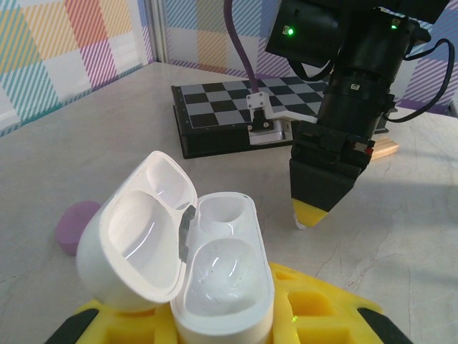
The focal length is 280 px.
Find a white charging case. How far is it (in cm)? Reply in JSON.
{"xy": [158, 246], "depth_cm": 6.3}
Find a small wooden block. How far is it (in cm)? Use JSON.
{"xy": [385, 147], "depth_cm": 42.5}
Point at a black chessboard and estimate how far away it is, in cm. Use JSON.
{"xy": [212, 112], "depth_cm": 44.9}
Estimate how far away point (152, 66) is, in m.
0.739
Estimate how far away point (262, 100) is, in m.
0.290
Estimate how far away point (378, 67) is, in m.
0.241
